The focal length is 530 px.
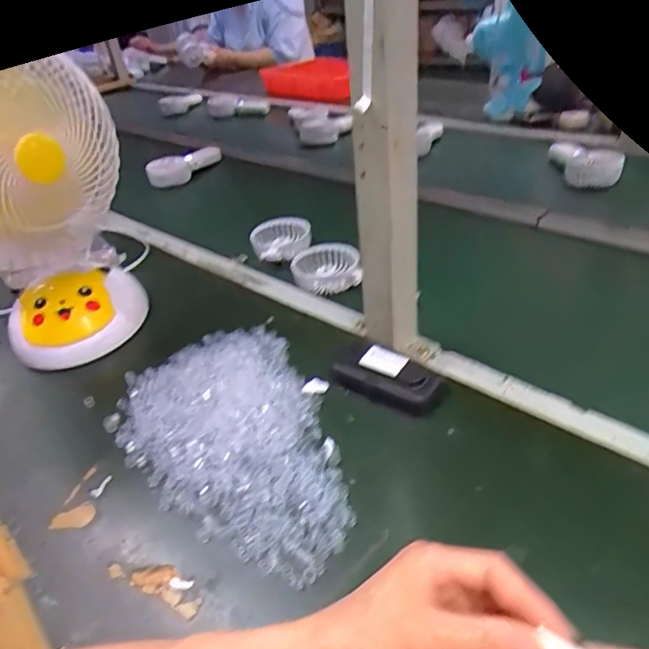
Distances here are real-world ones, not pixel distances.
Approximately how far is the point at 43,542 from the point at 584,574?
1.328 feet

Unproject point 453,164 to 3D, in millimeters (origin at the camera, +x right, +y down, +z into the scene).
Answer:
(261, -324, 1068)

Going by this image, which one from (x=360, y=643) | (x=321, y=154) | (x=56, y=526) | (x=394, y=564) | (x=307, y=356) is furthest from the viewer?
(x=321, y=154)

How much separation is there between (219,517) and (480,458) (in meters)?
0.213

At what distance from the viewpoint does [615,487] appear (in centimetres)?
38.9

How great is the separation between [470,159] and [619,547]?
875mm

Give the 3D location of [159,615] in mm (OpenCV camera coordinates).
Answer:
(-112, 197, 357)

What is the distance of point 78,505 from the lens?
1.428ft

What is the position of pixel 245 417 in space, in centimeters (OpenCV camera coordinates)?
(-7.0, 8.2, 46.5)

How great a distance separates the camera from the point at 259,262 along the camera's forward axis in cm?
77.2

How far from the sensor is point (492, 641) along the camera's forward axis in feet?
0.808

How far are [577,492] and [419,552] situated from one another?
0.179m

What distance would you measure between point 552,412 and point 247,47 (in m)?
2.151

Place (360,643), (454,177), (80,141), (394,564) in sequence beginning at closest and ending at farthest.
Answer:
(360,643) < (394,564) < (80,141) < (454,177)

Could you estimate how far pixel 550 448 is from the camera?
1.357 feet

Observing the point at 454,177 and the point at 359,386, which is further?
the point at 454,177

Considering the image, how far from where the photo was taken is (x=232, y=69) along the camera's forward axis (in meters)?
2.384

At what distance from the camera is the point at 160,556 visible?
39.0cm

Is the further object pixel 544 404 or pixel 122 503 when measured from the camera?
pixel 544 404

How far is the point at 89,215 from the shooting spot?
56.0 cm

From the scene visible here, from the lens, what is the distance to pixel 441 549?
28.5 centimetres

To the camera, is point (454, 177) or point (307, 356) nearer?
point (307, 356)

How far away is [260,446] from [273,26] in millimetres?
2044
